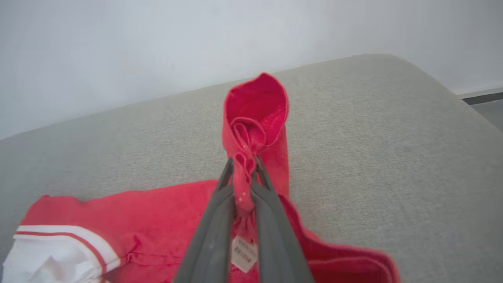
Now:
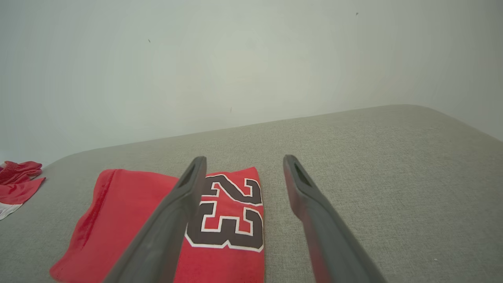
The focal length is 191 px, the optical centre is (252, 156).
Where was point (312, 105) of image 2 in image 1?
[272, 56]
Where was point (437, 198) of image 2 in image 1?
[382, 216]
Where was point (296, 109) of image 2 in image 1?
[253, 62]
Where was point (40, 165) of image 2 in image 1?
out of view
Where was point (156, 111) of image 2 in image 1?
[80, 78]
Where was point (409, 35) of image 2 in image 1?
out of view
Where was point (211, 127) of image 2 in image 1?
[154, 92]
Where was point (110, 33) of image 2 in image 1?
out of view
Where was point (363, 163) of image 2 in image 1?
[305, 161]
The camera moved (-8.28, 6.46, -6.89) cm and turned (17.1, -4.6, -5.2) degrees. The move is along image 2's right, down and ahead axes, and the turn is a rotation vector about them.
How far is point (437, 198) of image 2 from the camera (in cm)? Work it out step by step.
Match in image 1: (382, 216)
Lens distortion: too large to triangulate
Depth by eye ~ 20.4 cm
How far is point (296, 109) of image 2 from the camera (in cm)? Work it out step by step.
Match in image 1: (253, 62)
Lens distortion: small
Corrected for the turn = (253, 62) rotated by (-17.1, 4.6, 5.2) degrees = (273, 126)
Parallax in x = 273 - 296 = -23 px
Pixels from centre = 273 - 252 = 21 px
Depth = (focal length * move right - pixels from centre * move ahead) / parallax = (191 * (-8.28) - 21 * (-6.89)) / (-23) = (-1581.48 - (-144.69)) / (-23) = -1436.79 / (-23) = 62.5 cm
